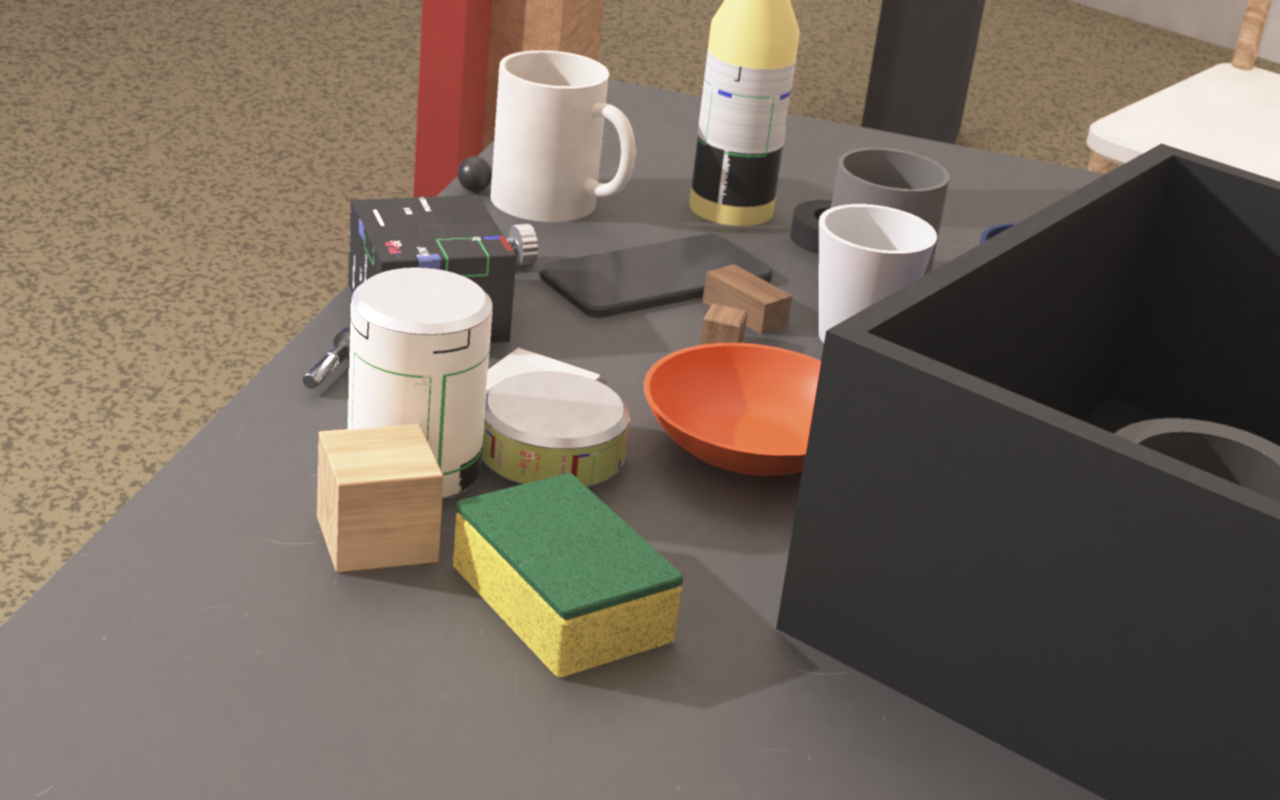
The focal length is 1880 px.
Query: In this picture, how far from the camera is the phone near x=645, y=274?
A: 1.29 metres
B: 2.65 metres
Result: A: 1.29 metres
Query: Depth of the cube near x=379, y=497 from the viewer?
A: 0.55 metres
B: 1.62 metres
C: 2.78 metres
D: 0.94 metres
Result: D: 0.94 metres
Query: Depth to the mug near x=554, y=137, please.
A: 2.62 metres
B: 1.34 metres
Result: B: 1.34 metres
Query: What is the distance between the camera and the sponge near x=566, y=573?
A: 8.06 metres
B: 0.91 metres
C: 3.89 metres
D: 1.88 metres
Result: B: 0.91 metres
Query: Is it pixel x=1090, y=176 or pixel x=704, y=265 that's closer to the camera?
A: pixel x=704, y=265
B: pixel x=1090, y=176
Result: A: pixel x=704, y=265
